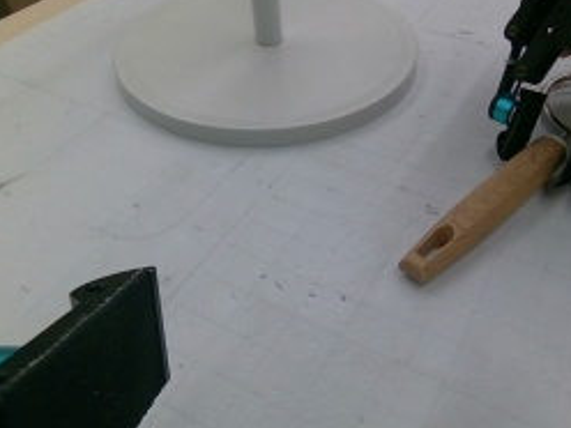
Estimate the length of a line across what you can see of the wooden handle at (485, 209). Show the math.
True size: about 2.1 cm
Edge pixels: (469, 192), (497, 223)
Apparent size = sqrt((497 - 469)^2 + (223 - 192)^2) = 42 px
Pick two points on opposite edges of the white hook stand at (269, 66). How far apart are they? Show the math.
True size: about 19.8 cm
Edge pixels: (116, 66), (413, 66)
Apparent size = 413 - 116 = 297 px
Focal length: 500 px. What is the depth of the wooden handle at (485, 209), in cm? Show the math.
Depth = focal length * true size / apparent size = 500 * 2.1 / 42 = 25.0 cm
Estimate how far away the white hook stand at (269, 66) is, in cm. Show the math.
Depth = focal length * true size / apparent size = 500 * 19.8 / 297 = 33.3 cm
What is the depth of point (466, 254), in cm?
24.9
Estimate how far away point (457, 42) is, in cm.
38.6
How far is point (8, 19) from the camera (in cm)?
38.9
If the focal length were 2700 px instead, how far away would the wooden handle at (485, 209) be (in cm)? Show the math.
Depth = focal length * true size / apparent size = 2700 * 2.1 / 42 = 135.0 cm
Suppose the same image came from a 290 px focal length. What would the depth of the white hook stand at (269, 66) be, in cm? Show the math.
Depth = focal length * true size / apparent size = 290 * 19.8 / 297 = 19.3 cm
